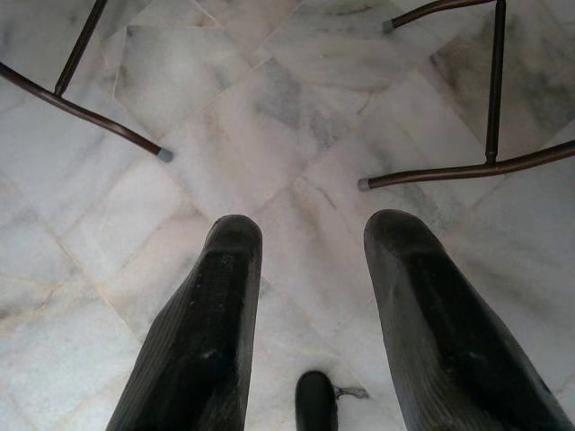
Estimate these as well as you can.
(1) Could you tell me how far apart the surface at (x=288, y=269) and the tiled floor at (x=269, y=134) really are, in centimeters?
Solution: 30.6
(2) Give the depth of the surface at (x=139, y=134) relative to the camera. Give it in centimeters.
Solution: 82.4
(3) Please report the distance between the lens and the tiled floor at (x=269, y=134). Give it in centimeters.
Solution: 81.3
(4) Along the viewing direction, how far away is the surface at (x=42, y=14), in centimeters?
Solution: 93.1
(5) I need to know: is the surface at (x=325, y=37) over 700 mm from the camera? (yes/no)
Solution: yes
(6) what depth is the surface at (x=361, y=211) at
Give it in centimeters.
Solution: 75.0
